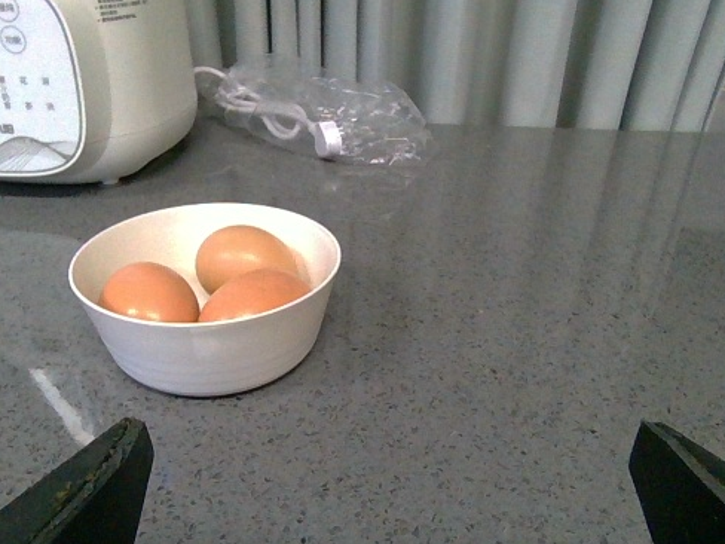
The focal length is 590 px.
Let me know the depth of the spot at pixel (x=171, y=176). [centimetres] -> Estimated at 48.4 cm.
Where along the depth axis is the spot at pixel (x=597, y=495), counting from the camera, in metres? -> Approximately 0.212 m.
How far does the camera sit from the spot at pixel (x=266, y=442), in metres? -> 0.227 m, roughly.
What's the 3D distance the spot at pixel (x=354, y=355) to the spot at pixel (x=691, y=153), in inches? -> ~18.7 in
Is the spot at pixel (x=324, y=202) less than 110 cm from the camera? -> Yes
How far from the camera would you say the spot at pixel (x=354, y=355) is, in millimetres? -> It's about 279 mm away.
